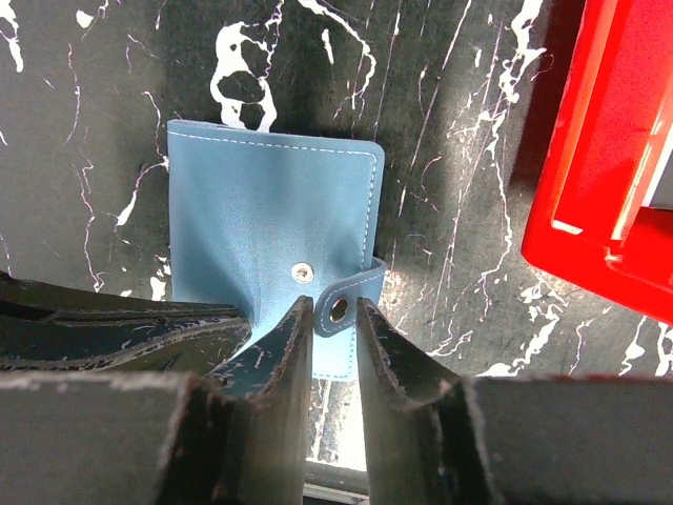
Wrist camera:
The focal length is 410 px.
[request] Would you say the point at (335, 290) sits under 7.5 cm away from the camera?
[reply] No
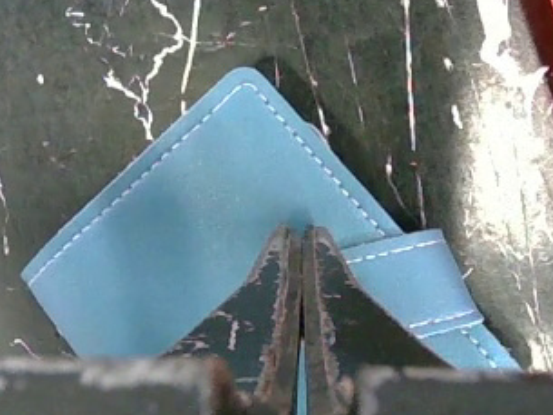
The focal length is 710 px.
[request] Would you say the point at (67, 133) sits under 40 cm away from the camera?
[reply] Yes
